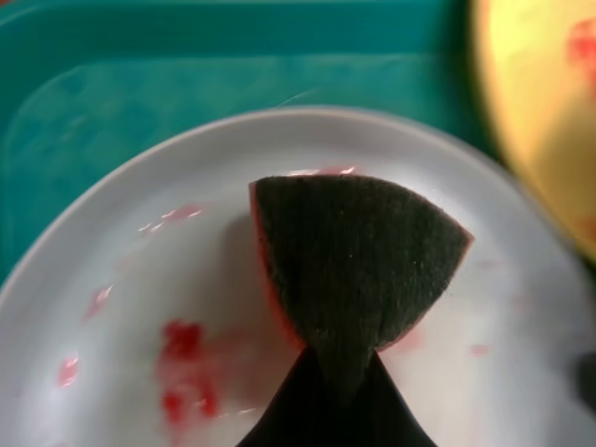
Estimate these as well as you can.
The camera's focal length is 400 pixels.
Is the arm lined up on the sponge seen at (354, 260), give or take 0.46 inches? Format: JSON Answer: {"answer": false}
